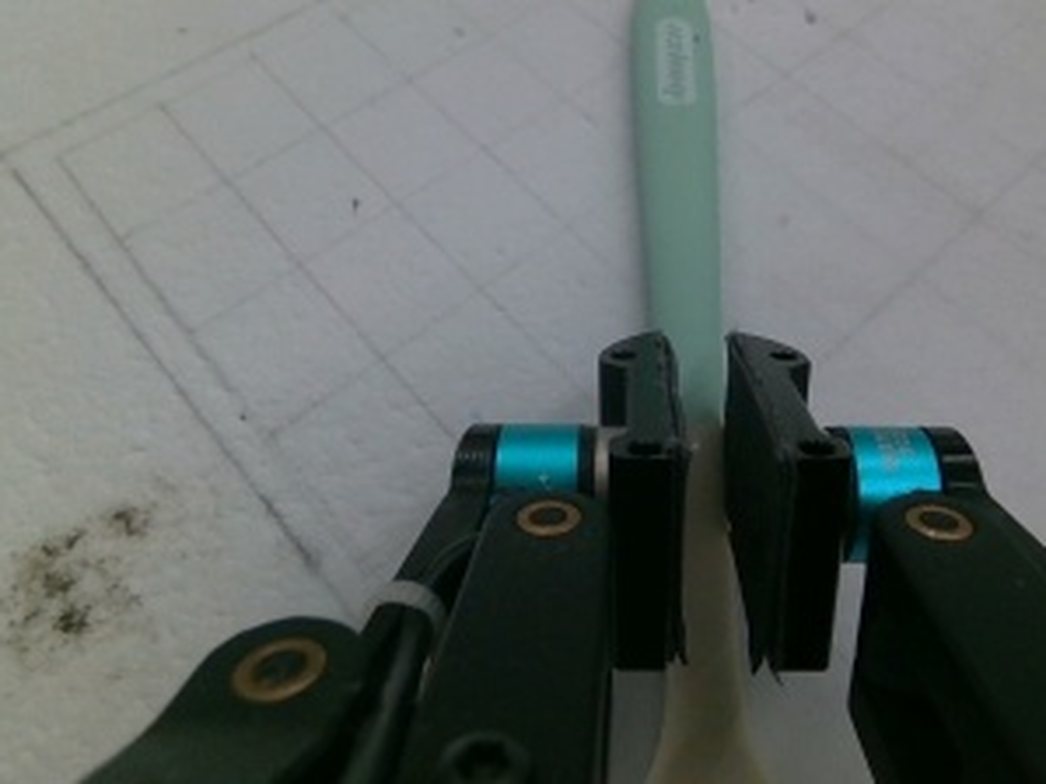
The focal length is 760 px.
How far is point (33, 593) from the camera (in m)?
0.10
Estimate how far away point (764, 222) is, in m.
0.14
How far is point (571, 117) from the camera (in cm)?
14.7
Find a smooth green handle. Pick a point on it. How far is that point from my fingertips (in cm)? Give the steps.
Where the fingertips would meet: pixel (687, 414), depth ~ 11.4 cm
Smooth green handle: pixel (669, 50), depth ~ 15.1 cm
Forward = object depth - fingertip depth = 15.1 - 11.4 = 3.7 cm
Right of the fingertips ~ 0.0 cm
Down from the fingertips ~ -7.0 cm
Straight-line distance = sqrt(forward**2 + right**2 + down**2) = sqrt(3.7**2 + 0.0**2 + (-7.0)**2) = 7.9 cm
